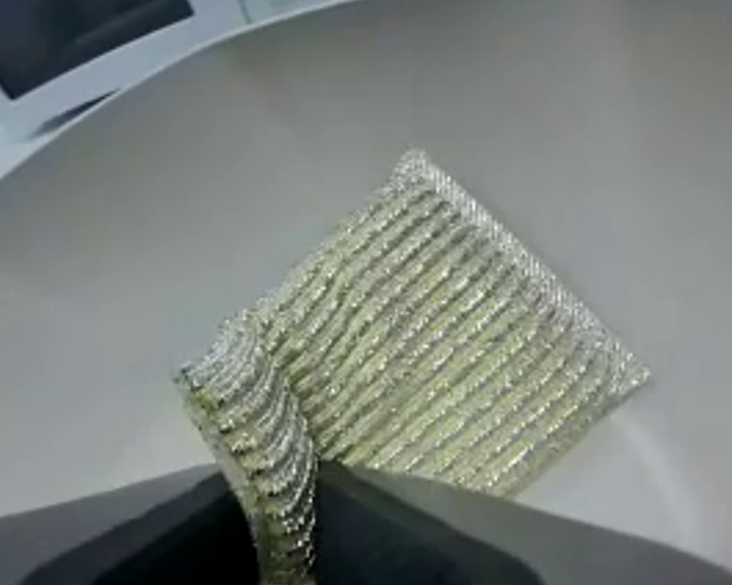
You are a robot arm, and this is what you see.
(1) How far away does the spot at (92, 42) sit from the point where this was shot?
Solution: 29.8 cm
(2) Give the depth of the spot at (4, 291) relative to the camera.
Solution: 10.3 cm
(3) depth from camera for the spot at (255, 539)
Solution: 9.5 cm
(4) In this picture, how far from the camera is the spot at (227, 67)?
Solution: 10.7 cm
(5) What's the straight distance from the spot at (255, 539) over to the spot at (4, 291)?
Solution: 10.7 cm
